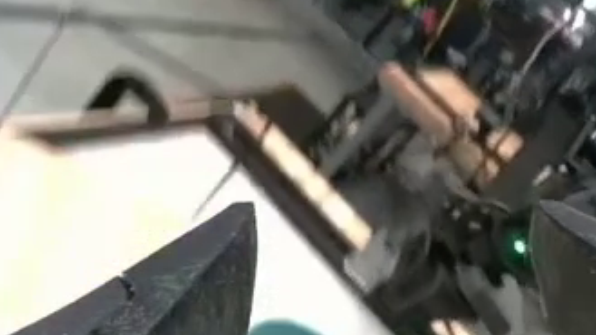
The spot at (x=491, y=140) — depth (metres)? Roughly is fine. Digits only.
2.09

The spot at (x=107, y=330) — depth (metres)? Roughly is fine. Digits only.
0.06

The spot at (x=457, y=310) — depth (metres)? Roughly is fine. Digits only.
0.54

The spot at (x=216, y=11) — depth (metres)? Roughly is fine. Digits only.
3.75

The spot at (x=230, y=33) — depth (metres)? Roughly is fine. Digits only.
3.66

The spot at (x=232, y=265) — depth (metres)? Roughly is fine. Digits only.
0.09

